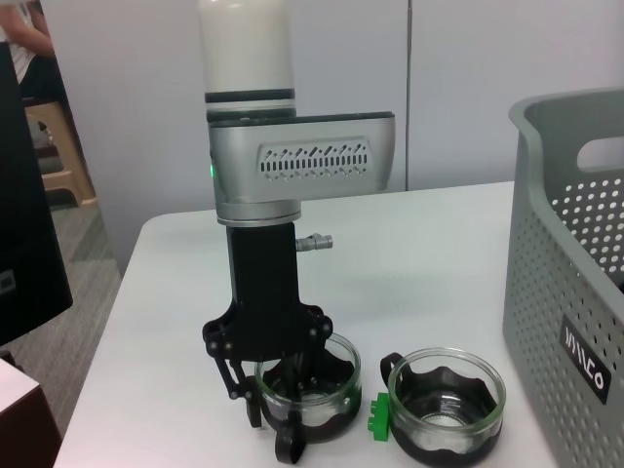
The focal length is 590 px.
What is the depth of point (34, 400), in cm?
77.3
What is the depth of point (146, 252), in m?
0.647
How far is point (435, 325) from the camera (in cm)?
51.0
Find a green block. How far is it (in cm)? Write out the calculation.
Location: (380, 409)
Edge pixels: (378, 394), (378, 441)
Size in the image = 441 - 394 = 47 px
Real size ≈ 3.2 cm
Depth = focal length × real size / size in the image = 590 × 3.2 / 47 = 40.2 cm
